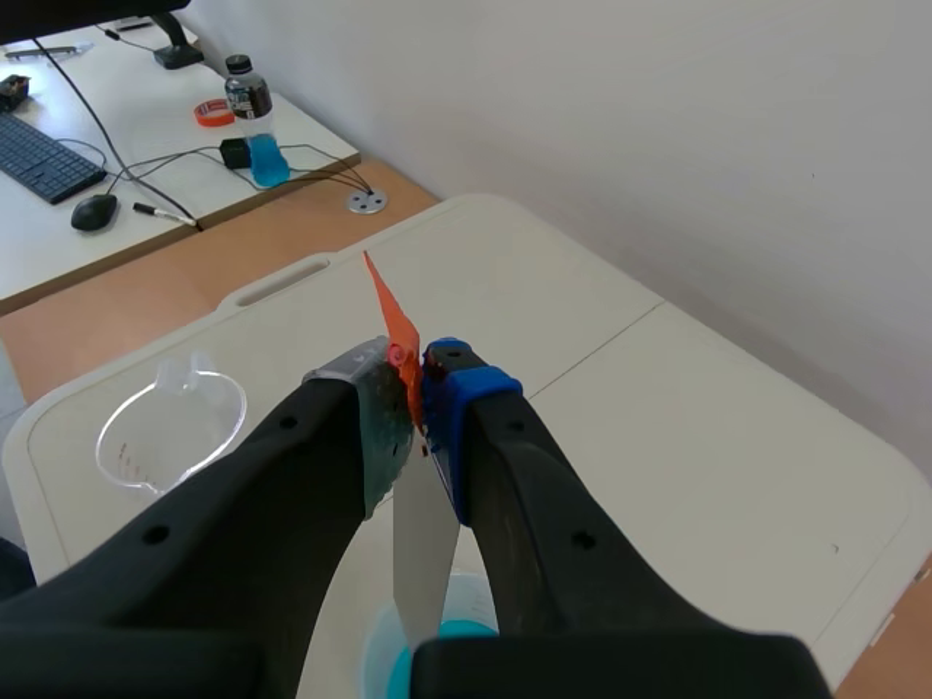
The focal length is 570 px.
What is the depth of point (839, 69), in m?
0.46
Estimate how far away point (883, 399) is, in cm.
57.5
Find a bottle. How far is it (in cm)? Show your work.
Pixel: (248, 88)
Endpoints: (235, 56), (278, 184)
Size in the image = sqrt((278 - 235)^2 + (184 - 56)^2) = 135 px
Actual size ≈ 22.0 cm
Depth = focal length * actual size / size in the image = 570 * 22.0 / 135 = 92.9 cm
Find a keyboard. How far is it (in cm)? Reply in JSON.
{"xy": [37, 160], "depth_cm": 108.7}
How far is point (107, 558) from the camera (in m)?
0.06
